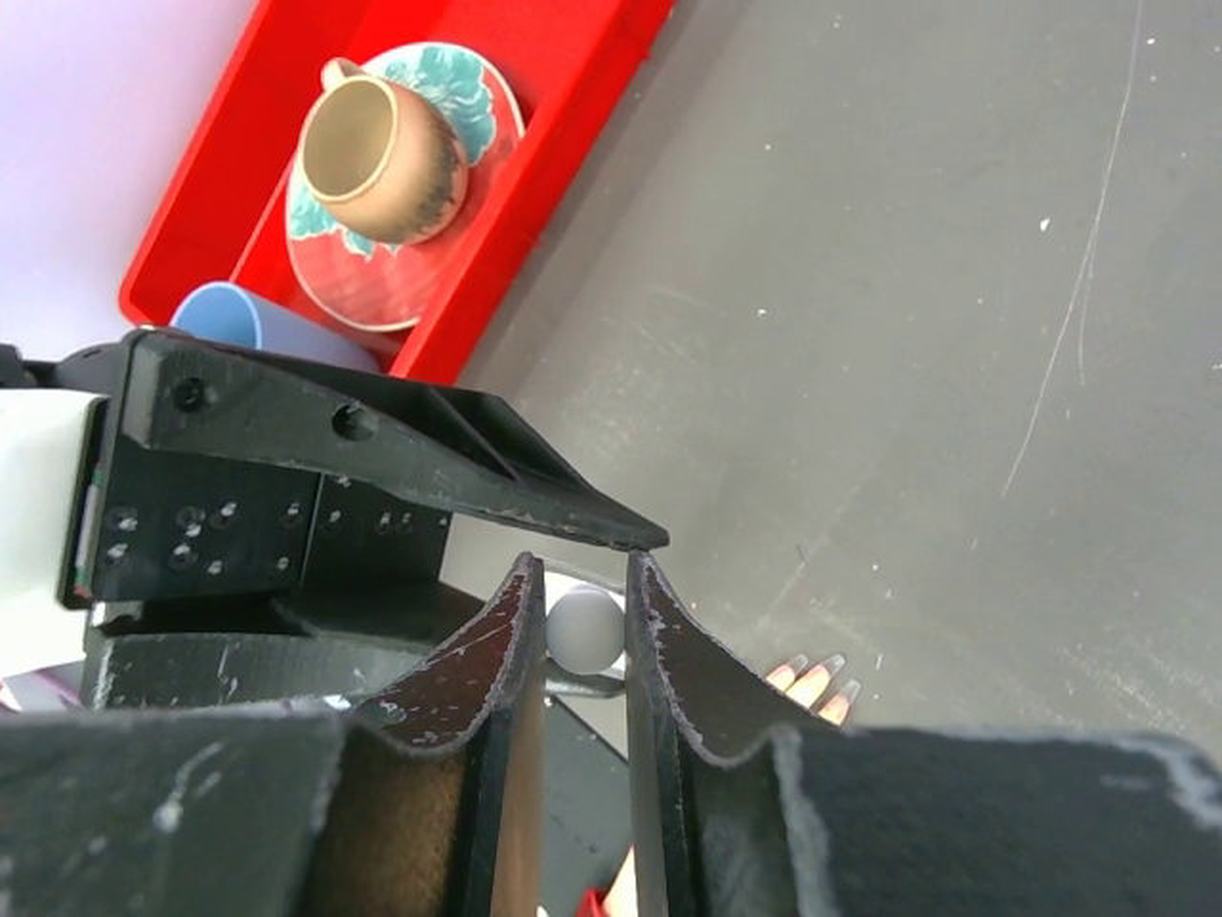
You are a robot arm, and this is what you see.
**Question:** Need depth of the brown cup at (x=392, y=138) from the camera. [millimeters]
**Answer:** ~460 mm

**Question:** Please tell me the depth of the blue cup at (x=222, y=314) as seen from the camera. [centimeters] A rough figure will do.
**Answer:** ~49 cm

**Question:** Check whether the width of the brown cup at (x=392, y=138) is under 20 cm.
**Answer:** Yes

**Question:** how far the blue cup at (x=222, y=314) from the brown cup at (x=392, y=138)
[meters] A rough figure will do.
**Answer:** ~0.16 m

